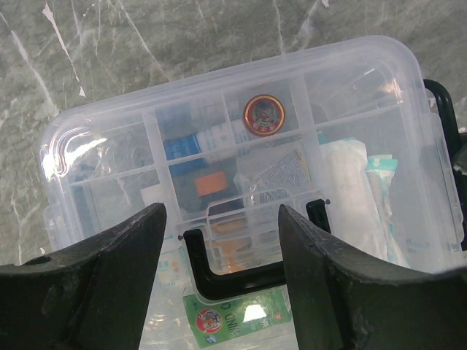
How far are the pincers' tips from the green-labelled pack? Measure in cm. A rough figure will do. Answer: about 7 cm
